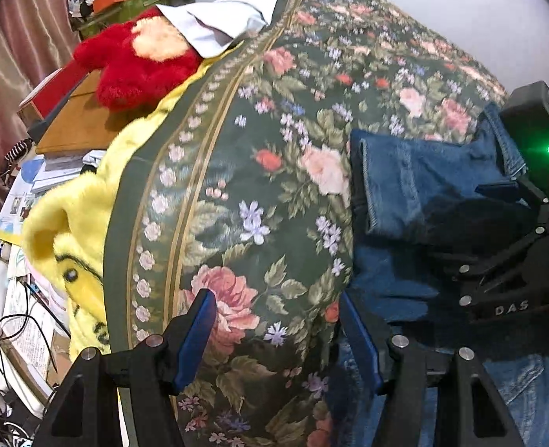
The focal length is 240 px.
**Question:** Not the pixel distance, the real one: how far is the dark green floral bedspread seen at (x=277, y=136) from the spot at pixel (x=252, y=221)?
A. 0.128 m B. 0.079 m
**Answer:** B.

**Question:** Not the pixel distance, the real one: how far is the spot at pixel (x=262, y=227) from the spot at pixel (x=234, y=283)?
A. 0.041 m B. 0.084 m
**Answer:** A.

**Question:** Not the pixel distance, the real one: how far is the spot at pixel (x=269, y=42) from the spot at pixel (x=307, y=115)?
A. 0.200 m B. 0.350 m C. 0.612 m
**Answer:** A.

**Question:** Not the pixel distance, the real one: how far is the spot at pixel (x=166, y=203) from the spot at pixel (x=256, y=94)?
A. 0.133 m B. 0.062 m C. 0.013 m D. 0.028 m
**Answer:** A.

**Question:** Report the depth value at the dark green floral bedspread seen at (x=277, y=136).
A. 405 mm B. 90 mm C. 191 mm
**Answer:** C.

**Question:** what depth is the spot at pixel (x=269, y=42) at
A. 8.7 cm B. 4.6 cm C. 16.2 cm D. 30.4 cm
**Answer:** D.

